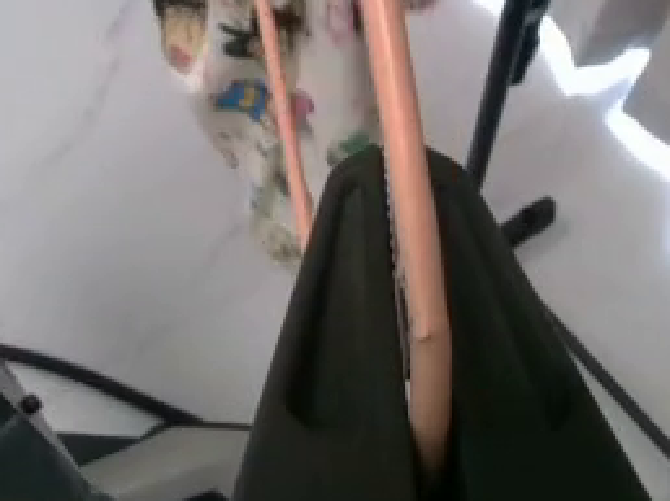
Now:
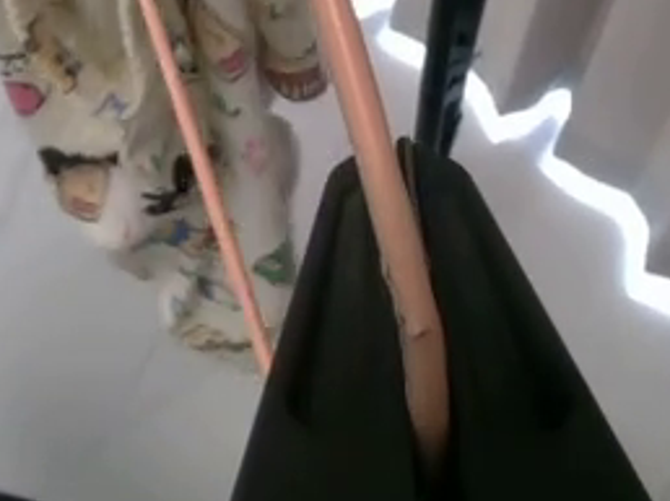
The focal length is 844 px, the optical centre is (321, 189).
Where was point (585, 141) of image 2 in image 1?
[655, 100]
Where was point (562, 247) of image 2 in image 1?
[619, 203]
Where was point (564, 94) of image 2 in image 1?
[642, 54]
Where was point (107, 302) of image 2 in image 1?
[178, 205]
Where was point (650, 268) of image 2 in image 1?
out of view
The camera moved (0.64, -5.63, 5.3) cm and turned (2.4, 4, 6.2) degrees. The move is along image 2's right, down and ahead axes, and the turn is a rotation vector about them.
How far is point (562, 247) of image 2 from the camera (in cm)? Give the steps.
In image 1: (619, 203)
Lens distortion: small
With the camera's turn undone = (619, 203) rotated by (-2.4, -4, -6.2) degrees = (556, 209)
Shift in y = 209 - 247 = -38 px
Pixels from centre = 209 - 189 = 20 px
Depth = (focal length * move down - pixels from centre * move ahead) / shift = (844 * (-5.63) - 20 * 5.3) / (-38) = (-4751.72 - 106) / (-38) = -4857.72 / (-38) = 127.8 cm
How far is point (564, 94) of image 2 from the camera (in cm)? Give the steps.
In image 1: (642, 54)
Lens distortion: small
With the camera's turn undone = (642, 54) rotated by (-2.4, -4, -6.2) degrees = (561, 63)
Shift in y = 63 - 94 = -31 px
Pixels from centre = 63 - 189 = -126 px
Depth = (focal length * move down - pixels from centre * move ahead) / shift = (844 * (-5.63) - (-126) * 5.3) / (-31) = (-4751.72 - (-667.8)) / (-31) = -4083.92 / (-31) = 131.7 cm
